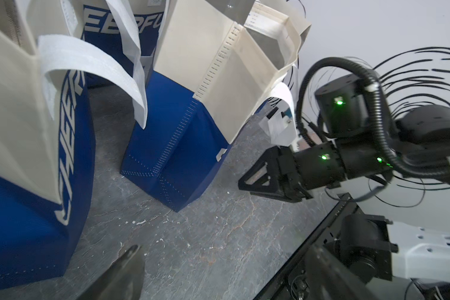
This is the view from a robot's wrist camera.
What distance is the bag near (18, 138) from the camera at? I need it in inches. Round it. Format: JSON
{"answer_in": 3}
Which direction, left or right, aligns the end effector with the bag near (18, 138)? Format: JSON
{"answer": "left"}
